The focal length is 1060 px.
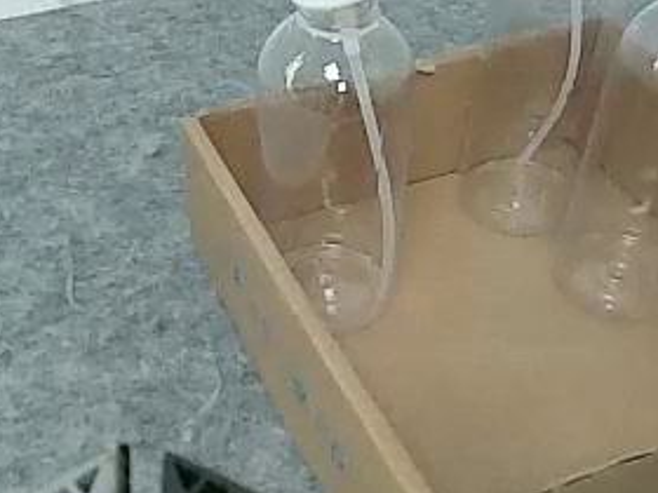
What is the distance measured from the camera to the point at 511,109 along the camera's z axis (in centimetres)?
41.8

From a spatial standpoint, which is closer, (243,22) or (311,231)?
(311,231)

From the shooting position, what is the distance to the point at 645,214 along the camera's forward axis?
37.8cm

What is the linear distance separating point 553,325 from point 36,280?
0.200 metres

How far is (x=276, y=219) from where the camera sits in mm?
379

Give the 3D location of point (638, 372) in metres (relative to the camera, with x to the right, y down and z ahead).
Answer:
(0.108, 0.045, 0.382)

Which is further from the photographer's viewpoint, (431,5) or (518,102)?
(431,5)

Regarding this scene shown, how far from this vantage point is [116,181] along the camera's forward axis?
0.457 meters

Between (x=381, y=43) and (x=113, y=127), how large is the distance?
18.7 centimetres

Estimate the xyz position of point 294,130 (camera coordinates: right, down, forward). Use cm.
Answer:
(-1.1, -3.8, 35.0)

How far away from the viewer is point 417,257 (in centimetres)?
42.1

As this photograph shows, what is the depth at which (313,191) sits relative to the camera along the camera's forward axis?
36.7 cm

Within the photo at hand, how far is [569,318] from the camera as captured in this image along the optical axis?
400 mm

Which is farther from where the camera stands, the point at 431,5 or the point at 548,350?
the point at 431,5

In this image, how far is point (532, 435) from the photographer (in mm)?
363

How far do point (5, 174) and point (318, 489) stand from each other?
0.213 metres

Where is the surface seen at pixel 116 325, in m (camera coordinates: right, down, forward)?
(-0.081, 0.030, 0.396)

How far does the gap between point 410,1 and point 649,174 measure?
24.5 centimetres

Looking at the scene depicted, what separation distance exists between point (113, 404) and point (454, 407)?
0.395 ft

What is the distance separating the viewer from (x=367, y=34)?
333mm
